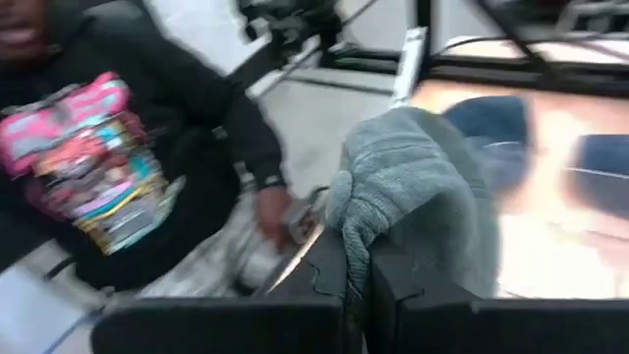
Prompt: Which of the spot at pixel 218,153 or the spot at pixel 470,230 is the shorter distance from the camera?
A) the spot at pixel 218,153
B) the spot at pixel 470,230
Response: B) the spot at pixel 470,230

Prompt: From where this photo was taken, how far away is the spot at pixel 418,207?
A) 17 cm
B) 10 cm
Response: B) 10 cm

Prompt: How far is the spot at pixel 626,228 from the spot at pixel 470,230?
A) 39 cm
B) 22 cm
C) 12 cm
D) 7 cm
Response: A) 39 cm

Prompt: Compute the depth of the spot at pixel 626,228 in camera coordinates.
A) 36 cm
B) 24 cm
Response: A) 36 cm

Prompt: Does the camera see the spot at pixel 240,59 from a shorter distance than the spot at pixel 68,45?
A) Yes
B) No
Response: B) No

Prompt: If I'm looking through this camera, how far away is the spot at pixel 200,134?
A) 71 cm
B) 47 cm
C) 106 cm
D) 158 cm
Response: A) 71 cm

